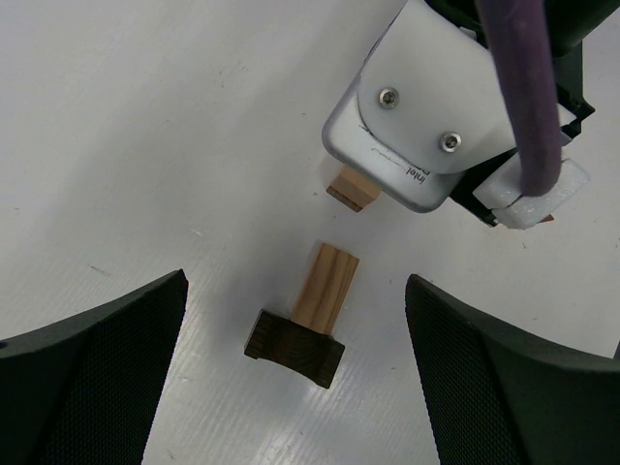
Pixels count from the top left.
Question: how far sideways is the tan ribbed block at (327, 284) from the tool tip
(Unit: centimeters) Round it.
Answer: In the left-right direction, the tan ribbed block at (327, 284) is displaced from the claw by 2 centimeters right.

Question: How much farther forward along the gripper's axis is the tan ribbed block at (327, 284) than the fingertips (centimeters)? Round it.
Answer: Along the gripper's pointing direction, the tan ribbed block at (327, 284) lies ahead of the fingertips by 6 centimeters.

